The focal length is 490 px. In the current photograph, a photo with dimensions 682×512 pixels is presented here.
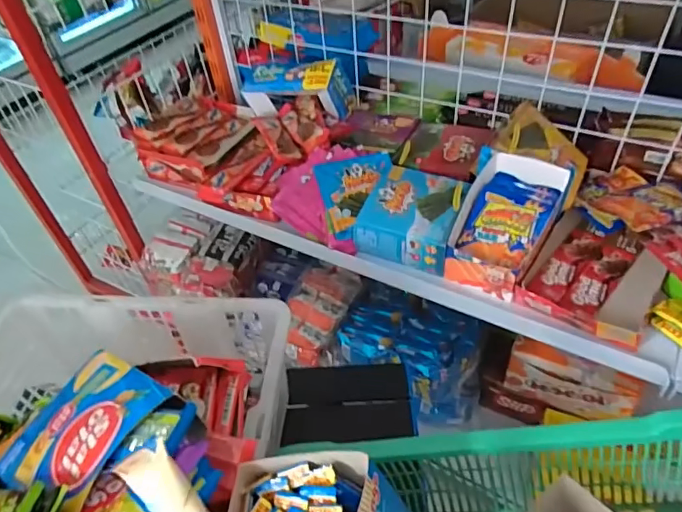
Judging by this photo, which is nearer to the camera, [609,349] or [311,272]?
[609,349]

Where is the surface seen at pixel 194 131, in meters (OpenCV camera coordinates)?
(-0.256, -0.218, 0.863)

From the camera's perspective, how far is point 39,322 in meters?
0.58

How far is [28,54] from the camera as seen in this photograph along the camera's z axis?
2.270 feet

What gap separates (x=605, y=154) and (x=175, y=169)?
672 millimetres

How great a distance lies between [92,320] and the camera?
0.60 metres

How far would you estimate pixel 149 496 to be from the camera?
24.7 cm

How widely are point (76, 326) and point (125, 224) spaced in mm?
360

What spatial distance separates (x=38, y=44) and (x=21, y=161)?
0.43 metres

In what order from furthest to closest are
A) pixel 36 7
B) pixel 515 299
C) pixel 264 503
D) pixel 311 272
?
pixel 311 272, pixel 36 7, pixel 515 299, pixel 264 503

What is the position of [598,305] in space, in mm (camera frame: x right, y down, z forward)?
(316, 61, 605)

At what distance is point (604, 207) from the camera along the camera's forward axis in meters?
0.67

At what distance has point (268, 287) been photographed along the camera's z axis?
95.9 cm

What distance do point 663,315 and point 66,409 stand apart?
2.068ft

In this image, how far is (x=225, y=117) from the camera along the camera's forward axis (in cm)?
90.2

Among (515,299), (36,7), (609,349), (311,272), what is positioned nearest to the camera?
(609,349)

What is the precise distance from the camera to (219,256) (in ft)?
3.07

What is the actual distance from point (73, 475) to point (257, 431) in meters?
0.15

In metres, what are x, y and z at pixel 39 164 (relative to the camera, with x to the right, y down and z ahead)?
(-0.662, -0.200, 1.084)

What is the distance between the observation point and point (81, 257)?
1244mm

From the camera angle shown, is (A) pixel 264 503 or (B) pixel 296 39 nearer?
(A) pixel 264 503

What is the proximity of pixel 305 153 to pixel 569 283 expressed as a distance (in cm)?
44.1

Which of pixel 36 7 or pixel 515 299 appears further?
pixel 36 7
